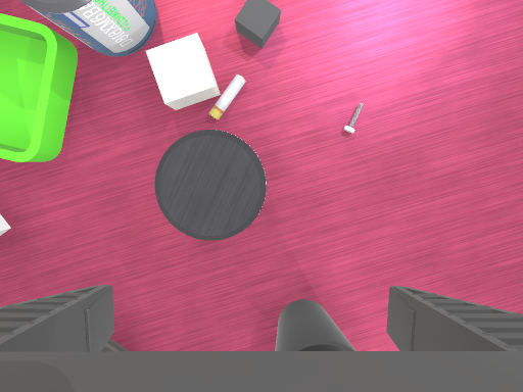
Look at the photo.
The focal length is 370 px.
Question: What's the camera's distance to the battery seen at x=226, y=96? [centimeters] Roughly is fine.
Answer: 33 cm, roughly.

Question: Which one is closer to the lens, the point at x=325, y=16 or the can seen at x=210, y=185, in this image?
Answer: Pretty sure it's the can seen at x=210, y=185.

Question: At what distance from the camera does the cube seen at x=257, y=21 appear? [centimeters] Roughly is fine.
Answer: It's roughly 31 cm from the lens.

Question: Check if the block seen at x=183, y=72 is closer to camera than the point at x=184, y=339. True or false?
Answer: True.

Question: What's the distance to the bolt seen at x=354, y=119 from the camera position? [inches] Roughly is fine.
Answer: Somewhere near 13 in.

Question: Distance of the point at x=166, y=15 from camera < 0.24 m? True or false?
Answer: False.

